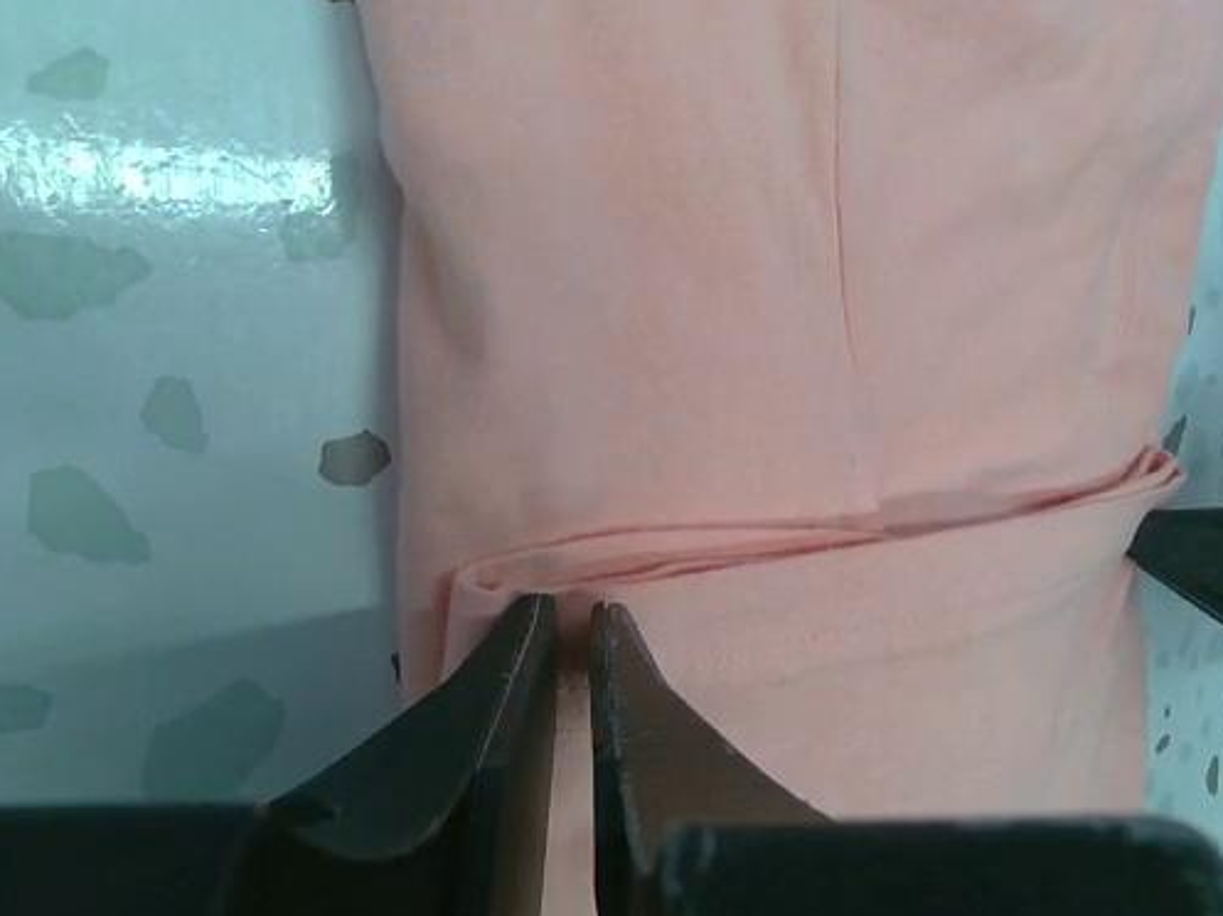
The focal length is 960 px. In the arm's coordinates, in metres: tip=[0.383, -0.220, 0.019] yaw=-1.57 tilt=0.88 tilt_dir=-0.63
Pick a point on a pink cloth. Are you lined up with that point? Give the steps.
Pink cloth: pixel (800, 168)
Spot straight below the gripper: (568, 618)
Offset right in the picture ~ 0.053 m
Offset up in the picture ~ 0.072 m
Picture right, in the arm's axes = (cos(yaw), sin(yaw)) = (cos(-1.57), sin(-1.57)) = (0.001, -1.000)
Picture up, in the arm's axes = (-sin(yaw), cos(yaw)) = (1.000, 0.001)
Move = offset right * picture right + offset up * picture up = 0.053 * (0.001, -1.000) + 0.072 * (1.000, 0.001) = (0.072, -0.053) m
Target = tip + move = (0.383, -0.220) + (0.072, -0.053) = (0.455, -0.273) m
Distance to move = sqrt(0.072**2 + (-0.053)**2) = 0.089 m
Lined up (within 0.02 m)? 0.089 >= 0.02, so no
